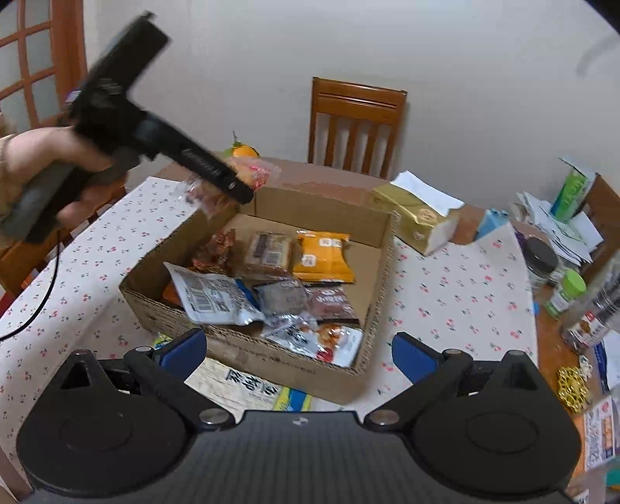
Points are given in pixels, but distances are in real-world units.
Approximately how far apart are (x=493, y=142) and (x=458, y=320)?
1.068 metres

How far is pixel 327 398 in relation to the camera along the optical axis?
0.260 metres

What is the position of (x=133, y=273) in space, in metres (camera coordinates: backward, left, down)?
(-0.279, 0.183, 0.008)

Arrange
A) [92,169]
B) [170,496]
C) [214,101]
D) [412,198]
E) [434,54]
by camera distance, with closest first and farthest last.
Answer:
[170,496]
[92,169]
[412,198]
[434,54]
[214,101]

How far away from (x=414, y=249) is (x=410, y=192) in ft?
0.338

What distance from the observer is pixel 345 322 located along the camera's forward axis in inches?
12.00

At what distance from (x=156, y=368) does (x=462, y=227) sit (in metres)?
0.574

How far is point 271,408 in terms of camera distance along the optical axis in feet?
0.813

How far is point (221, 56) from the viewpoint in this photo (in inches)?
42.54

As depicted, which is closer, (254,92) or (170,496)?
(170,496)

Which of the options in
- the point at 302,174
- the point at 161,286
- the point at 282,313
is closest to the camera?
the point at 282,313

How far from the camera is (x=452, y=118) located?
976 millimetres

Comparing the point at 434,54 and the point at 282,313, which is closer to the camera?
the point at 282,313

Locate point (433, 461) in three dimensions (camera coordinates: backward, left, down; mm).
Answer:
(-40, -25, 37)

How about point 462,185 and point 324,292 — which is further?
point 462,185

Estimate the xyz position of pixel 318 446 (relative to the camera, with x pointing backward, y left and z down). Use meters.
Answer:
(-0.048, -0.004, 0.035)

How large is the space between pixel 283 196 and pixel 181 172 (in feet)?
1.107

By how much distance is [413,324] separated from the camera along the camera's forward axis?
340mm

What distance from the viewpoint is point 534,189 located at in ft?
3.247

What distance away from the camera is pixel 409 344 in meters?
0.114

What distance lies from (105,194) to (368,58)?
1.183 m

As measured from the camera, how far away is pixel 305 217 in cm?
43.8

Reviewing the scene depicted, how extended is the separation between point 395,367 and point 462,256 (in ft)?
0.841
